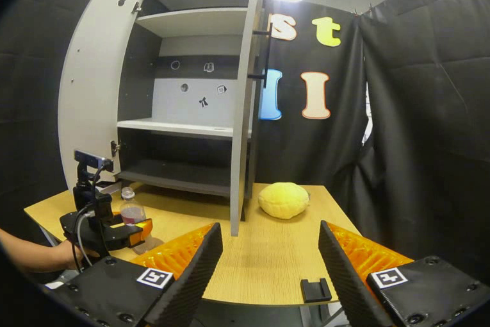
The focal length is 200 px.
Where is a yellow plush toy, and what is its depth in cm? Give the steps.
Pixel: (282, 197)
Opposite edges: (258, 200), (309, 200)
Size in pixels = 309 − 258 = 51 px
Actual size ≈ 18.8 cm
Depth = focal length × actual size / size in pixels = 200 × 18.8 / 51 = 73.7 cm
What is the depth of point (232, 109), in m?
0.803
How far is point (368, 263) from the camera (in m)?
0.083
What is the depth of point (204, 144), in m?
0.880
